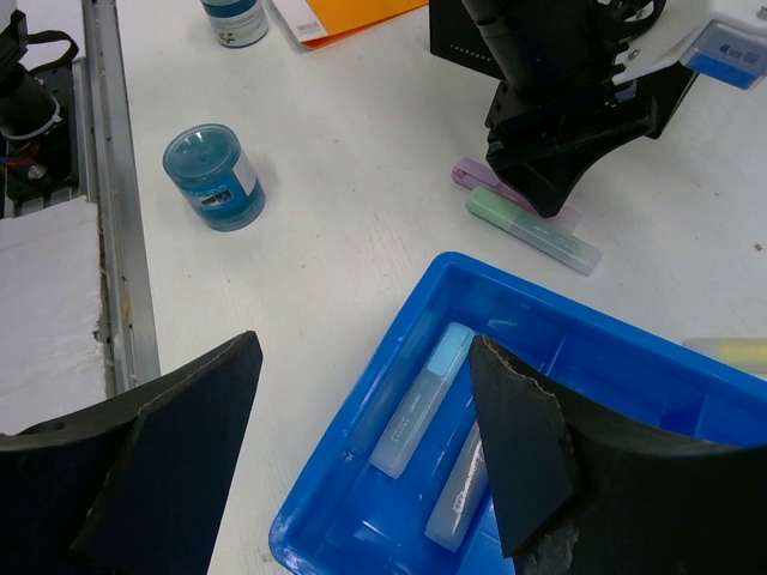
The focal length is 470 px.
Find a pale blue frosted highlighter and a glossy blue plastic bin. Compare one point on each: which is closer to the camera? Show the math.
Pale blue frosted highlighter: at (420, 401), depth ≈ 32.2 cm
Glossy blue plastic bin: at (623, 365), depth ≈ 28.2 cm
Compare the depths: 28.2 < 32.2
Closer: glossy blue plastic bin
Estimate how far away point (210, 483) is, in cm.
10.8
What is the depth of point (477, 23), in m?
0.271
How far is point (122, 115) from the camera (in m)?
0.527
